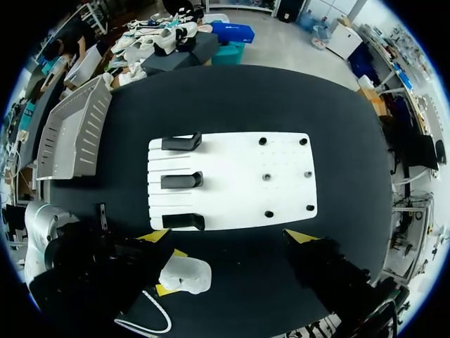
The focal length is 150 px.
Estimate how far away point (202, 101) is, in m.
0.259
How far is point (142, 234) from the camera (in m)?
0.227
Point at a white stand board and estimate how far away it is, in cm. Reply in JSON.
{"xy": [236, 195], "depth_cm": 23.3}
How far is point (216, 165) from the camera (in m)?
0.237
